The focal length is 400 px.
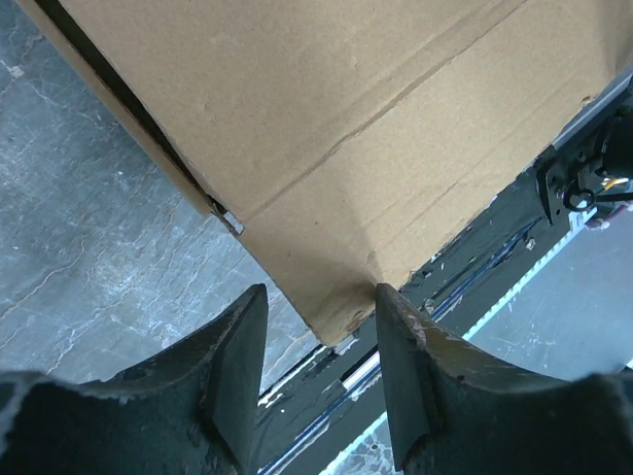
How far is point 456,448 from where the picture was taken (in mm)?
61

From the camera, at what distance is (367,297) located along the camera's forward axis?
0.15m

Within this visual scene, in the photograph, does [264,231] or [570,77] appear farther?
[570,77]

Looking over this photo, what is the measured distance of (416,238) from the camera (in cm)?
14.7

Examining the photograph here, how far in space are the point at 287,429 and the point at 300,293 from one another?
22.8 centimetres

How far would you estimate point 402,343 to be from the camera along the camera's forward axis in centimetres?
9.1

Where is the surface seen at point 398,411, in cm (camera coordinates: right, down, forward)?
(2.0, 4.2, 9.7)

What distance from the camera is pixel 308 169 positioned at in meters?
0.12

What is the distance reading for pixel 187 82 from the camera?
0.10 metres

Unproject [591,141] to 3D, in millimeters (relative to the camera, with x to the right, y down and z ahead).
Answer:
(261, -91, 374)

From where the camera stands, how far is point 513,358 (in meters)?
0.46

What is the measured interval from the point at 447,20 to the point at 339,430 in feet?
1.05

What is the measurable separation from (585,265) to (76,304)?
0.51m

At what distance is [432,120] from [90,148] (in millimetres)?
155

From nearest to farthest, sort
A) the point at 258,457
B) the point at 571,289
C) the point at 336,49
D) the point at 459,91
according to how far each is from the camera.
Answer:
the point at 336,49
the point at 459,91
the point at 258,457
the point at 571,289

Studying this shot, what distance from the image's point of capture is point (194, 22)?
0.10m

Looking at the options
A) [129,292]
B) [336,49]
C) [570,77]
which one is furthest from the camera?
[129,292]

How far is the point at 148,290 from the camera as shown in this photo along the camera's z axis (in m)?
0.23

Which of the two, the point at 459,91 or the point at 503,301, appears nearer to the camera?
the point at 459,91

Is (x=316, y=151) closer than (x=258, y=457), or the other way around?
(x=316, y=151)

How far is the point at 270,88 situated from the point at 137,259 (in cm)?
14.6

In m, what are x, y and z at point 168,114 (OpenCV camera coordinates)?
(-0.037, -0.031, 0.101)

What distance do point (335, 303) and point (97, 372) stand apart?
0.17 meters
